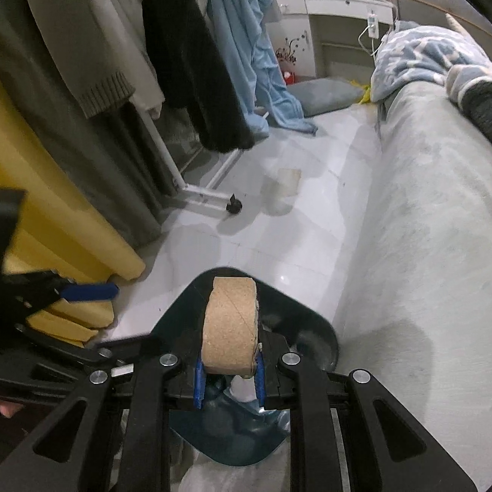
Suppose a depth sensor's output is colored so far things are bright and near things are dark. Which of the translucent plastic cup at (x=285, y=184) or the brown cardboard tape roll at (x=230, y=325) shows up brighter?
The translucent plastic cup.
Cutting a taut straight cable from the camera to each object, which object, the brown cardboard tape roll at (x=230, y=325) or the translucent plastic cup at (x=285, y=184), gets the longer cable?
The translucent plastic cup.
